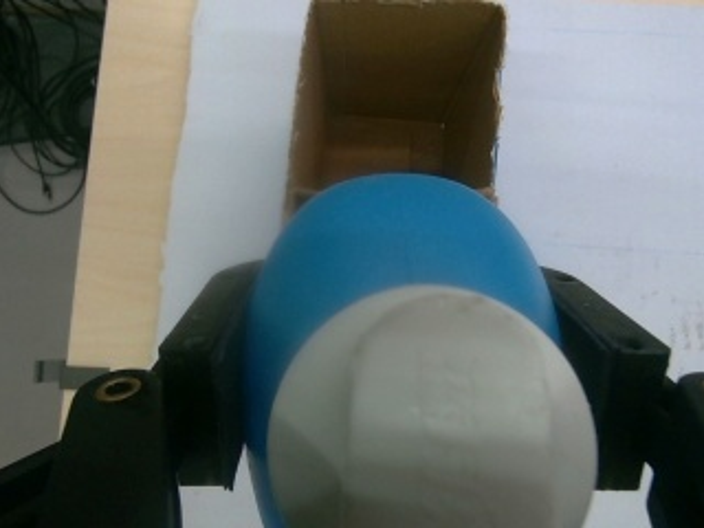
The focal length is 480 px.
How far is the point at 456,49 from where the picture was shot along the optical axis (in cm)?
27.8

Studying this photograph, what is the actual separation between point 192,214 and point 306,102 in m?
0.189

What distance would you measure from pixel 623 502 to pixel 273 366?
0.388 m

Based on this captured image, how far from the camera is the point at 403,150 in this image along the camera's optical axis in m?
0.378

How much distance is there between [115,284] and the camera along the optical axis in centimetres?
40.7

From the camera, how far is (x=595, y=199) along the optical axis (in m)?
0.379

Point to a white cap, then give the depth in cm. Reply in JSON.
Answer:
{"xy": [432, 410], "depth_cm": 5.4}

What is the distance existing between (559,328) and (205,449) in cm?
6.5

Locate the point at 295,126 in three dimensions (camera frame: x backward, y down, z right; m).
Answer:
(-0.227, -0.066, -0.027)

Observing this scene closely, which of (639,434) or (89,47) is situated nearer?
(639,434)

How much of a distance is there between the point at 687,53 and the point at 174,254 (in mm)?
451

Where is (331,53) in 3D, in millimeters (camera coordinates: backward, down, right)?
(-293, -129, -13)

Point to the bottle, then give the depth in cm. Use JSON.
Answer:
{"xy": [394, 247], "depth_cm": 7.9}

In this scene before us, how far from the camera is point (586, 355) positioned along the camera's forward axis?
80mm

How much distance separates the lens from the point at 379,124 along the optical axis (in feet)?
1.244

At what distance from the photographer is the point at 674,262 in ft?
1.221

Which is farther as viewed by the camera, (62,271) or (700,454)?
(62,271)

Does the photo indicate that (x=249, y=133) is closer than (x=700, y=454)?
No

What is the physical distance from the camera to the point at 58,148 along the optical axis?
3.634 ft
